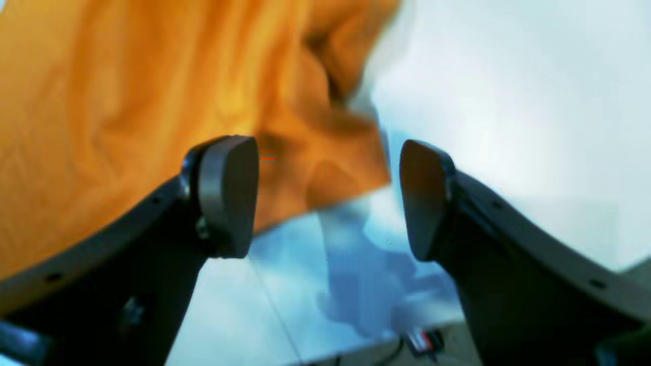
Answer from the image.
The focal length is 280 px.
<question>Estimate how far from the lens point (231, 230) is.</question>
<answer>It's roughly 8.1 cm from the lens.</answer>
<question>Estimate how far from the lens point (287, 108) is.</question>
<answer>It's roughly 15.6 cm from the lens.</answer>
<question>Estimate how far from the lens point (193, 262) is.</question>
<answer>It's roughly 7.9 cm from the lens.</answer>
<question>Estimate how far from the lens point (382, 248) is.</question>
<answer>It's roughly 14.8 cm from the lens.</answer>
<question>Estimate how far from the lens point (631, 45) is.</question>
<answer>It's roughly 10.1 cm from the lens.</answer>
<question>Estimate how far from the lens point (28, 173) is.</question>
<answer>It's roughly 27.8 cm from the lens.</answer>
